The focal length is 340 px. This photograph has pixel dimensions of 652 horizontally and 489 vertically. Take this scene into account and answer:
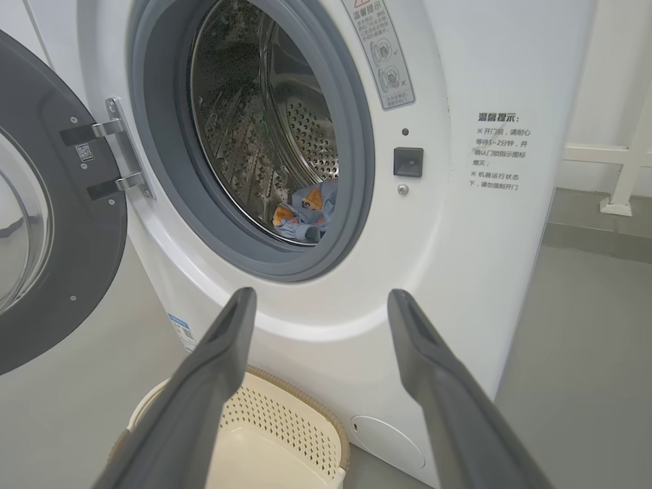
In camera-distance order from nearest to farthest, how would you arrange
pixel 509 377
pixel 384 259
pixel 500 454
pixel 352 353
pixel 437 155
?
pixel 500 454
pixel 437 155
pixel 384 259
pixel 352 353
pixel 509 377

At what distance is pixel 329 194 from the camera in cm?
55.3

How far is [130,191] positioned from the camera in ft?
1.585

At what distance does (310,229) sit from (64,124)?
34.1cm

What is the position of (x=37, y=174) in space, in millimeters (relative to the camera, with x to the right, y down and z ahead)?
(-352, -86, 388)

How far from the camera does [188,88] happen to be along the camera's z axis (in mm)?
454

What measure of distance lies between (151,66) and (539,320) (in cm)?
82.7

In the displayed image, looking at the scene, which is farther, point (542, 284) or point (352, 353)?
point (542, 284)

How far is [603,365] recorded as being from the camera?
609 millimetres

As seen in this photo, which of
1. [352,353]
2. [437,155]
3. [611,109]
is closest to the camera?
[437,155]

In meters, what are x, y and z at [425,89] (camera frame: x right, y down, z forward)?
(0.066, -0.103, 0.234)

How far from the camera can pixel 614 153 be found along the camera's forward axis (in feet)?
2.997

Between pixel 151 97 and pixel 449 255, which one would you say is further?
pixel 151 97

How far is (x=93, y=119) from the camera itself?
1.409ft

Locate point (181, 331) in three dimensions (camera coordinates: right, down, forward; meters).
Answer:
(-0.301, 0.179, 0.665)

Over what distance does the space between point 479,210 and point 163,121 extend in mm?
400

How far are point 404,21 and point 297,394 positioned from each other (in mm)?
435

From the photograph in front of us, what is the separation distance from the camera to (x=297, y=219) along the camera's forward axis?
20.94 inches

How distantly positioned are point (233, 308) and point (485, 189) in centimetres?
19.2

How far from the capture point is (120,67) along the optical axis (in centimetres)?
39.7

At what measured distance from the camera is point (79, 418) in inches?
24.12

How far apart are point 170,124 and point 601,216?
3.490 feet

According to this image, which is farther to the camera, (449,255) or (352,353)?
(352,353)
